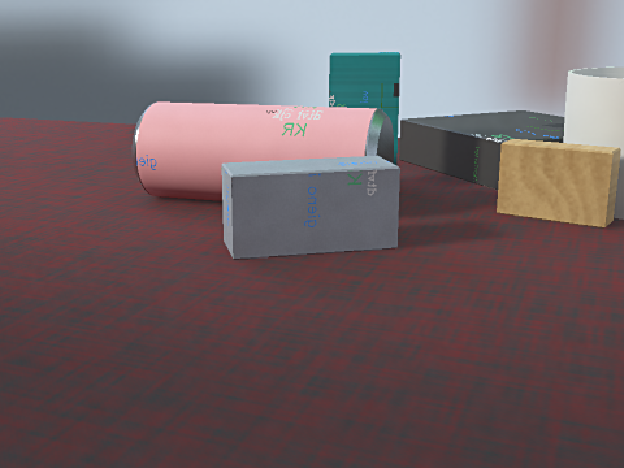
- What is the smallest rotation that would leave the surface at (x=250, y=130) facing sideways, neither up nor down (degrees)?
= 38
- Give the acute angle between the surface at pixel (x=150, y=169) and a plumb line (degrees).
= 14
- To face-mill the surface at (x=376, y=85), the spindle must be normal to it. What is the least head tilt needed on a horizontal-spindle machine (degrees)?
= 0
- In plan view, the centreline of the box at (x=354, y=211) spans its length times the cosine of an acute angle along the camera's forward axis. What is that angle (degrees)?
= 76
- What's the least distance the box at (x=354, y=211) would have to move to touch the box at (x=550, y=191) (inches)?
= 2.9
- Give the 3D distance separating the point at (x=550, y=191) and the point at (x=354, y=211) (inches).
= 4.4
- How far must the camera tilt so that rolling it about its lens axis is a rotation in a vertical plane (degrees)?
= 16
